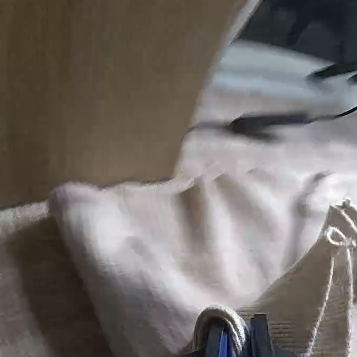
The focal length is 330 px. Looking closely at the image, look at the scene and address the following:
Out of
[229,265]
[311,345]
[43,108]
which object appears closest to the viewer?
[311,345]

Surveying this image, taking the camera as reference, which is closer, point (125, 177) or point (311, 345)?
point (311, 345)

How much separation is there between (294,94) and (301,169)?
118mm

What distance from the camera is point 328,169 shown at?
0.29m

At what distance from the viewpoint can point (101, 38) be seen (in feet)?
0.44

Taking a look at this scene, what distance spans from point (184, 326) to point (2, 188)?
123 millimetres

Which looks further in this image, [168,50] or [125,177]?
[125,177]

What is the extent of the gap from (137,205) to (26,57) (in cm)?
11.5

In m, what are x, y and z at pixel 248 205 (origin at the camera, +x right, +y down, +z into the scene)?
(0.051, 0.020, 0.234)

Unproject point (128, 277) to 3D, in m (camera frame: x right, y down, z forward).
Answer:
(-0.026, 0.049, 0.159)

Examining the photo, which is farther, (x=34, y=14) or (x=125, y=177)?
(x=125, y=177)

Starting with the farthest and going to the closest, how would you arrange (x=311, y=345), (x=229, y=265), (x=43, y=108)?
(x=229, y=265) > (x=43, y=108) > (x=311, y=345)

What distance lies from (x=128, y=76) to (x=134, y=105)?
0.02 m

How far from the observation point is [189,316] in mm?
149

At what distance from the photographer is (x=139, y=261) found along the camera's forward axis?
17.1 centimetres

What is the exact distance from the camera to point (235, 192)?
23.7 cm

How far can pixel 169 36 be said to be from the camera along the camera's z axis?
146 millimetres

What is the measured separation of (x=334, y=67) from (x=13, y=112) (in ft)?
1.31

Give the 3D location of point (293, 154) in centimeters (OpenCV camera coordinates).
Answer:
(10.4, -2.4, 28.7)

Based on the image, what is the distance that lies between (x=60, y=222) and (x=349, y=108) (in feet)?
1.25

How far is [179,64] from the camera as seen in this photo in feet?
0.52

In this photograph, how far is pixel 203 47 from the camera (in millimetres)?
157

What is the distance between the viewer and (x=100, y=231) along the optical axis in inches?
6.87
